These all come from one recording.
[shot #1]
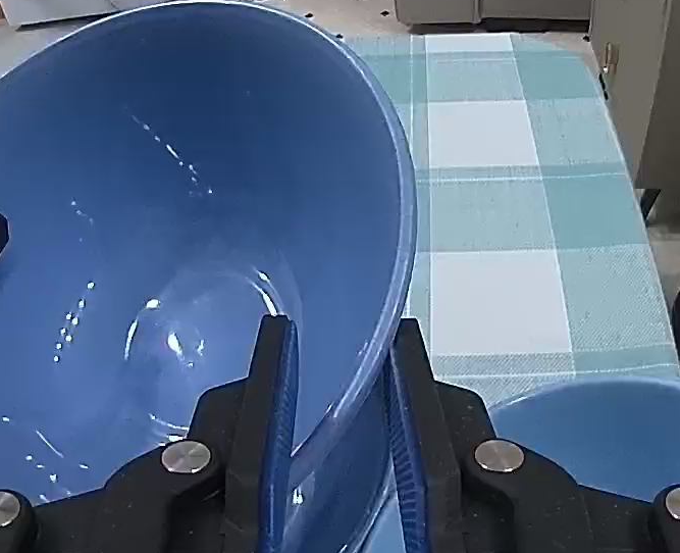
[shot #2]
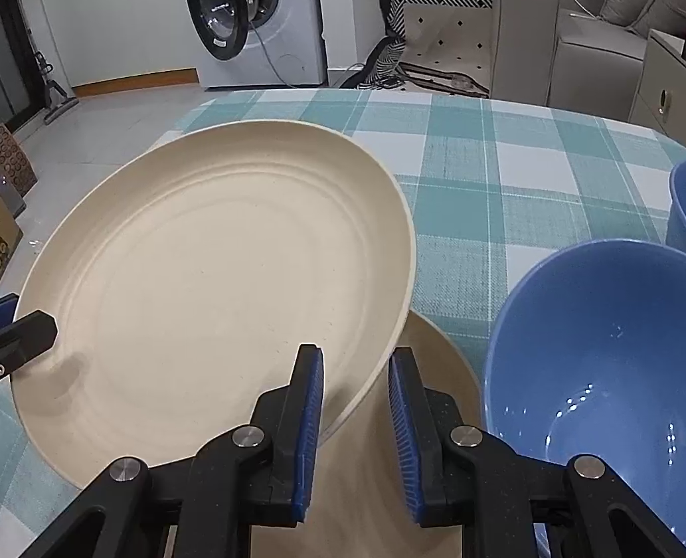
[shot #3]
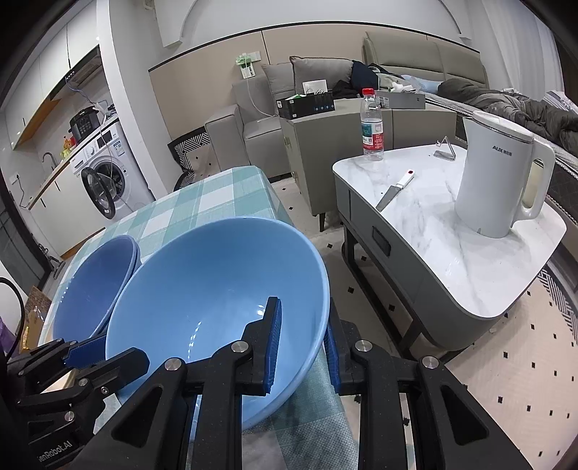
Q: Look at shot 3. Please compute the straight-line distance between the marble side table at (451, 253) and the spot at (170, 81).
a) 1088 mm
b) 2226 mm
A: b) 2226 mm
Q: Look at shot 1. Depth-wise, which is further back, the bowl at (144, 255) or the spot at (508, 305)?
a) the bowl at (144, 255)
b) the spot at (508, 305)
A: b) the spot at (508, 305)
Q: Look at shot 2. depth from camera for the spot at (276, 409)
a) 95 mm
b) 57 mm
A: a) 95 mm
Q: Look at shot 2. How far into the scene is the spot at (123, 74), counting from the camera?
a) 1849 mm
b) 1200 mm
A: a) 1849 mm
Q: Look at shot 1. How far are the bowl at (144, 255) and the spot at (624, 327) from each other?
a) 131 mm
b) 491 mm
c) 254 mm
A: c) 254 mm
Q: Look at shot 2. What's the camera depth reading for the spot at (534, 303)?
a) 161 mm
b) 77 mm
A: a) 161 mm
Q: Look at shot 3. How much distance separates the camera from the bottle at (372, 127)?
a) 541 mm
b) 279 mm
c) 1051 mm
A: a) 541 mm
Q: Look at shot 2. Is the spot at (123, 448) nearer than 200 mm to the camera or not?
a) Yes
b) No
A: a) Yes
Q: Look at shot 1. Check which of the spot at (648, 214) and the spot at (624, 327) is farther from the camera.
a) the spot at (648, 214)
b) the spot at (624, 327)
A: a) the spot at (648, 214)
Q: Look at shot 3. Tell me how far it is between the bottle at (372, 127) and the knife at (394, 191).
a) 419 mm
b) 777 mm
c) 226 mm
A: c) 226 mm
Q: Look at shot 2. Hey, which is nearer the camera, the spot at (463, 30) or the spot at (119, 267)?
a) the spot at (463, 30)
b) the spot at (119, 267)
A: b) the spot at (119, 267)
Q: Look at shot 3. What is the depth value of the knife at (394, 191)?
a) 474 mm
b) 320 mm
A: a) 474 mm
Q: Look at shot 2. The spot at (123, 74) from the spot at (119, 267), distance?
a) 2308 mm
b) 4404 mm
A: a) 2308 mm
